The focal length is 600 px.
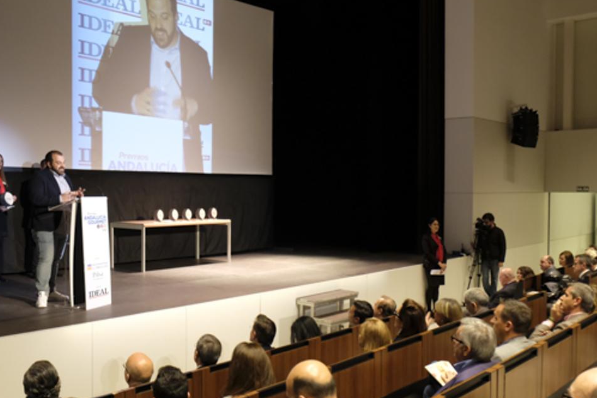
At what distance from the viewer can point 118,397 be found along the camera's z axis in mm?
2832

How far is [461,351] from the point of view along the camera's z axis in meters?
2.93

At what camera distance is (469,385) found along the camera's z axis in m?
2.39

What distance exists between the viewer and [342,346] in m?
3.99

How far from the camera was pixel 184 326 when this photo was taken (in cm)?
516

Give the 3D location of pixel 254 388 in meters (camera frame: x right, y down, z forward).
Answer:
(-0.21, 0.89, 2.81)

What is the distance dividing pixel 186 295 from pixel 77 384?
1454 millimetres

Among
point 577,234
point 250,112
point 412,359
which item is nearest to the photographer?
point 412,359

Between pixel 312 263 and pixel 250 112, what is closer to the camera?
pixel 312 263

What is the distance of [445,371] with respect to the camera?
2.71m

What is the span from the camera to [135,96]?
8.11 meters

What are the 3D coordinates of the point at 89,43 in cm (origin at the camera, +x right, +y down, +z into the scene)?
(-270, -201, 768)

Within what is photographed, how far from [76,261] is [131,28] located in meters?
3.96

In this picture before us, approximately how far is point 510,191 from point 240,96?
4.83 m

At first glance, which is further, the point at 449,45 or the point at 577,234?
the point at 577,234

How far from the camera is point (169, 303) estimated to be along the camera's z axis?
5253 millimetres

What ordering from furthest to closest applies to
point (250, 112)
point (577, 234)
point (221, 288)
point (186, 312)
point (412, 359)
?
1. point (577, 234)
2. point (250, 112)
3. point (221, 288)
4. point (186, 312)
5. point (412, 359)

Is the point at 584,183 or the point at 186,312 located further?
the point at 584,183

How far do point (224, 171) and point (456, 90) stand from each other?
388 centimetres

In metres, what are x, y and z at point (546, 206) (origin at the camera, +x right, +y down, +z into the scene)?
(4.72, 0.15, 11.36)

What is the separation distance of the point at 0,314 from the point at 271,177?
6.31m

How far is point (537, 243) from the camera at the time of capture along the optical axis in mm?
10934

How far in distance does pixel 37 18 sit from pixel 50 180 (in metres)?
2.91
